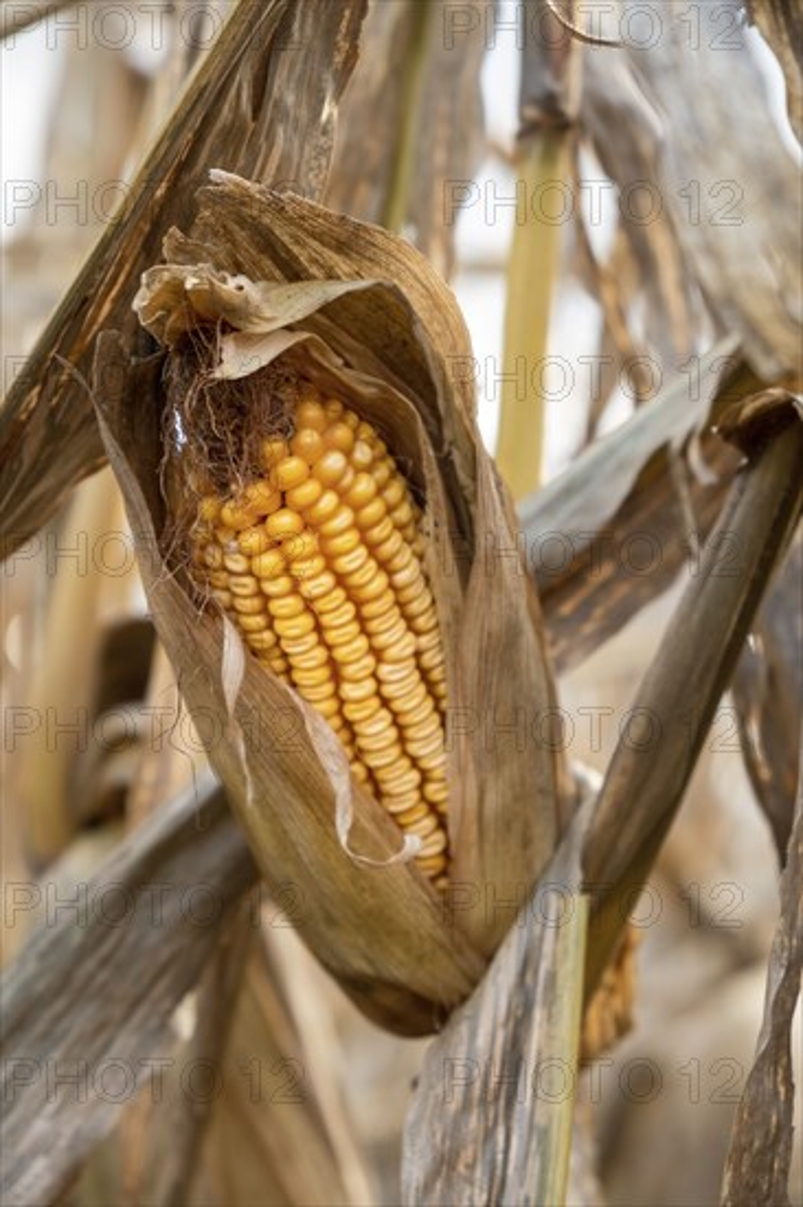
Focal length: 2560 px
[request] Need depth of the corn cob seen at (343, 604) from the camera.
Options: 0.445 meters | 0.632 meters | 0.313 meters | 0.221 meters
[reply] 0.632 meters
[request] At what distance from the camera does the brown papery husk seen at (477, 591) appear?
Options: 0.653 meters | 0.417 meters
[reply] 0.653 meters
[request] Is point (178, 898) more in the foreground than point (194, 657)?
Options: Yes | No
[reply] No
